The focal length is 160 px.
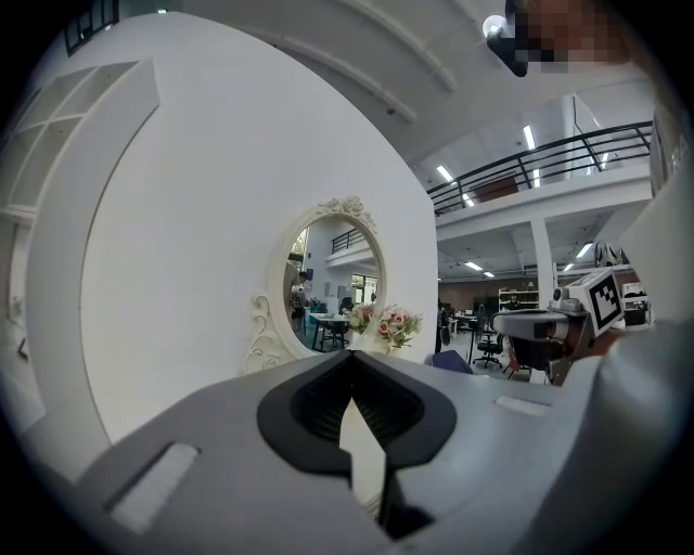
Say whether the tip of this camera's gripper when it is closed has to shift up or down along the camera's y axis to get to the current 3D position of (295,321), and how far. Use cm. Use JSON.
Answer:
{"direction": "down", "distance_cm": 10.5}

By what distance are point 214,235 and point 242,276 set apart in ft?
0.52

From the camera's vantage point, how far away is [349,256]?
701mm

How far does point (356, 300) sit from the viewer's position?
0.71 meters

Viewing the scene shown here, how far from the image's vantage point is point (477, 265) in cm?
463.8

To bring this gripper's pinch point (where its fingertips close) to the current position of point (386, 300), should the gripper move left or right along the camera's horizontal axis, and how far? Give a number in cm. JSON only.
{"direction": "right", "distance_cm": 16.6}

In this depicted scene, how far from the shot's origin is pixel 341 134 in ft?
2.34

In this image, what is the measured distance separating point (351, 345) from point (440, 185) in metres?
3.31

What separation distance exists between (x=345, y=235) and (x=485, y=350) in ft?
13.20

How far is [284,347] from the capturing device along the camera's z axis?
485 millimetres

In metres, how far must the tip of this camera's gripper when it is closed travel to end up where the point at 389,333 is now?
0.55

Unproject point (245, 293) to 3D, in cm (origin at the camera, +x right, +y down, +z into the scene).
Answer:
(-31.7, 5.5, 45.4)

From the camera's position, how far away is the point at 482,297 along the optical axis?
4948 mm

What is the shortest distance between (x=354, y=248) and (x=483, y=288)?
655.1cm

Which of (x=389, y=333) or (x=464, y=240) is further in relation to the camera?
(x=464, y=240)

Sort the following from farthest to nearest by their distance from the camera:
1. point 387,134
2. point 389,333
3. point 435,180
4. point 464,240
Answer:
point 435,180
point 387,134
point 464,240
point 389,333

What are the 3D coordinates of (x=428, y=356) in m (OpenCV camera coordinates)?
(0.565, 0.571, 1.019)

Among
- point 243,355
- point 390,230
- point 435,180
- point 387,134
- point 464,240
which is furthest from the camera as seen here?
point 435,180

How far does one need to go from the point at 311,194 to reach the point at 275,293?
400mm

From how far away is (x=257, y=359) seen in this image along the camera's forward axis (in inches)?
17.13

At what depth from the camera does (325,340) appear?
602mm

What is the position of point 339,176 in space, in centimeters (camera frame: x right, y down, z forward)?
(-4.0, -45.6, 68.4)

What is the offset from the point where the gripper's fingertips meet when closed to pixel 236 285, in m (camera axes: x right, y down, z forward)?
(-0.348, -0.022, 0.332)

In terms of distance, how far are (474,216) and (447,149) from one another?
2.23 m

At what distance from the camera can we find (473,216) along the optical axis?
206.7 centimetres

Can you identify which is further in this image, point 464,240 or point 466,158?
point 466,158
